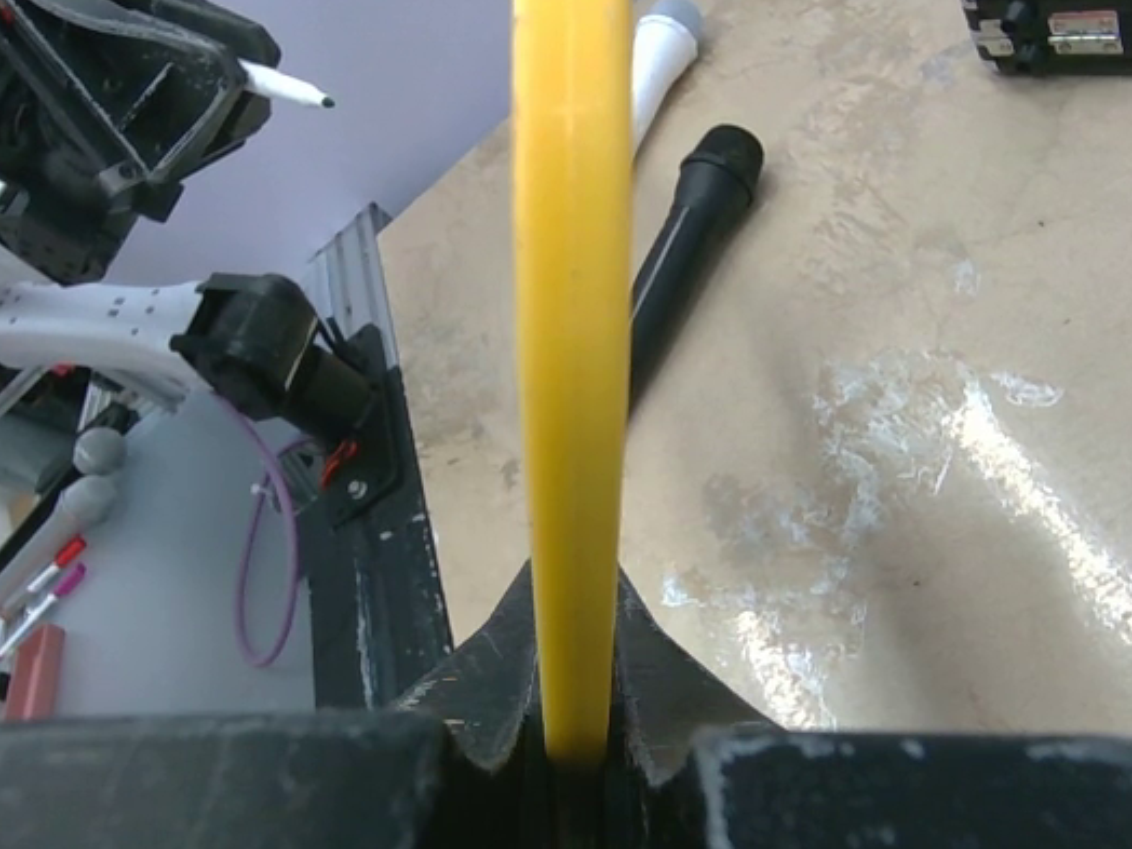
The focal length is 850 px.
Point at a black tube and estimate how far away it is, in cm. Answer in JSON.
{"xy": [713, 195], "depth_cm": 50.4}
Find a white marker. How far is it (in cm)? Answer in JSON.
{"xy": [268, 83], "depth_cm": 30.5}
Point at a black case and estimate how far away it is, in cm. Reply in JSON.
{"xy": [1050, 3], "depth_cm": 39.9}
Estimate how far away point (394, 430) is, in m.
0.640
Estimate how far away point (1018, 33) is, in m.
0.418
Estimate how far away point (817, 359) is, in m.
0.444
